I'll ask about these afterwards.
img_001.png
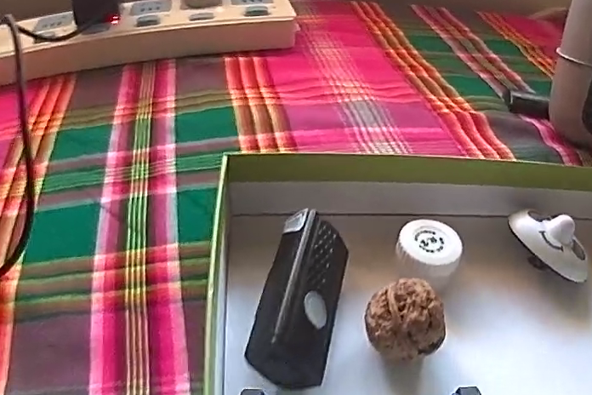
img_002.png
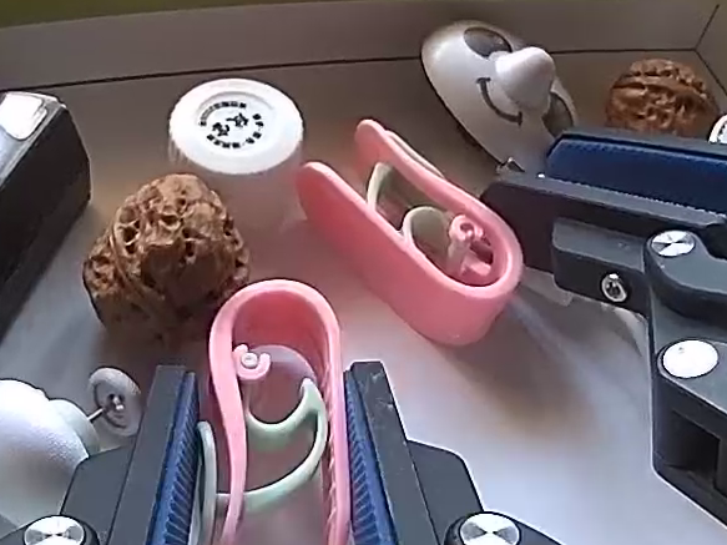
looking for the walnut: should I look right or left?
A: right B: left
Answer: B
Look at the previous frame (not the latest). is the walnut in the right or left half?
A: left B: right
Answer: B
